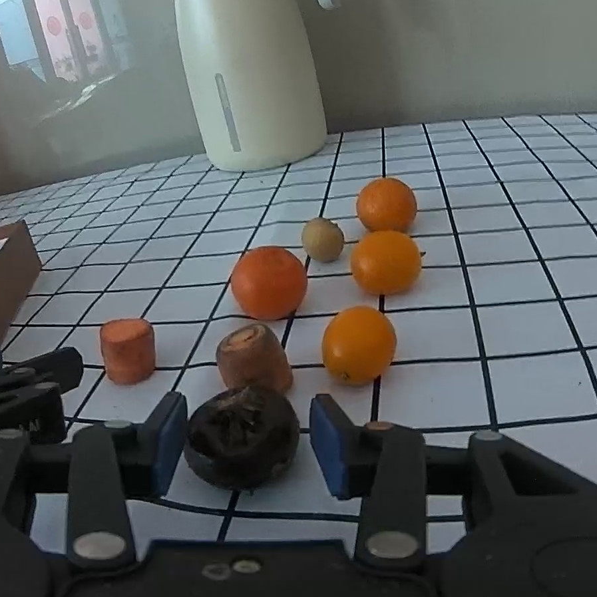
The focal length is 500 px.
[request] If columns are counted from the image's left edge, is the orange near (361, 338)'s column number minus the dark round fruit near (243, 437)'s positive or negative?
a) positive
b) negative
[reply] a)
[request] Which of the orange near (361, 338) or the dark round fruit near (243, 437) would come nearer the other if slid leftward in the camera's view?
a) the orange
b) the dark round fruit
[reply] a)
